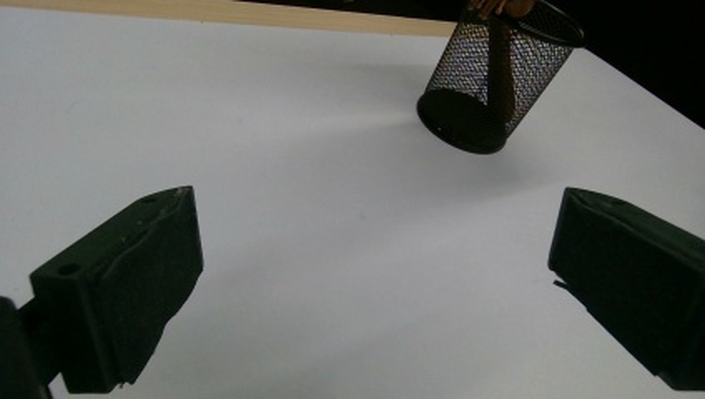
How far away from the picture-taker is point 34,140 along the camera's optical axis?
0.183m

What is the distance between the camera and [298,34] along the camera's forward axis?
344 millimetres

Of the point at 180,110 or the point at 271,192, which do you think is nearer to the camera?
the point at 271,192

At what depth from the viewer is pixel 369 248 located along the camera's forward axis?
0.198m

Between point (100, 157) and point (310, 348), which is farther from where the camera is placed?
point (100, 157)

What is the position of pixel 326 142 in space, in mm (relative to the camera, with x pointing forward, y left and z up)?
(248, 18, 39)

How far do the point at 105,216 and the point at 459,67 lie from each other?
0.237 m

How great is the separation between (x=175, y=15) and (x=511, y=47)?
0.295 metres

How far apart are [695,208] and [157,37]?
492 mm

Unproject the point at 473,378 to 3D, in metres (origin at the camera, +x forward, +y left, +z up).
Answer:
(0.165, -0.055, -0.082)

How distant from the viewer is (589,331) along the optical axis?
0.663 ft

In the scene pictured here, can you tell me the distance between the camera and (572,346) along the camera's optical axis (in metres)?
0.192

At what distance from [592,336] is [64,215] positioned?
276 mm

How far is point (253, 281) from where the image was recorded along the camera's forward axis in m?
0.166

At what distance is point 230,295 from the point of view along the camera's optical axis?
0.159 metres

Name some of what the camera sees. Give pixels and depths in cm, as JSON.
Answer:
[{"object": "cup", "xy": [493, 77], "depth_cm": 24.8}]

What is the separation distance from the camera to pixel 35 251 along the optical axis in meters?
0.147

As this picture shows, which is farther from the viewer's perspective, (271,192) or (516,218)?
(516,218)
